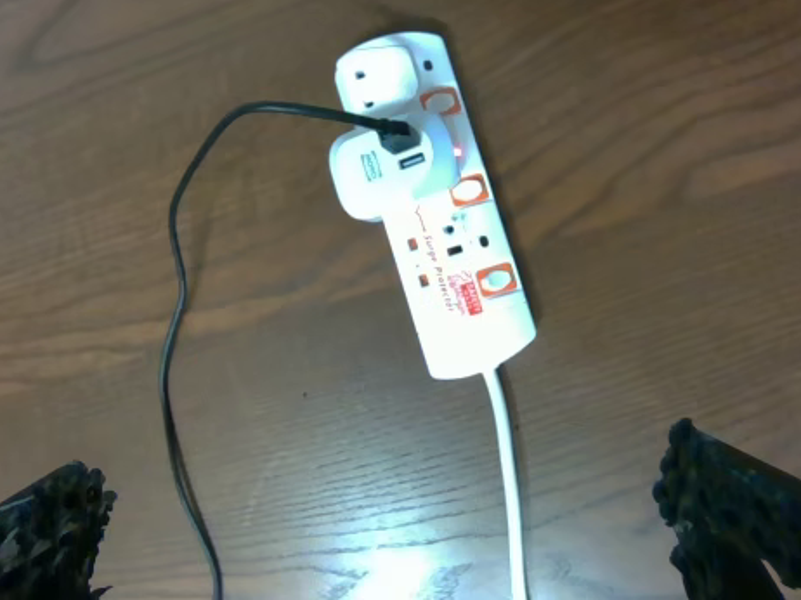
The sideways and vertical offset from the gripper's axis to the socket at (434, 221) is 4 cm to the right and 3 cm down.
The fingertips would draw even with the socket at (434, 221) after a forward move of 24 cm.
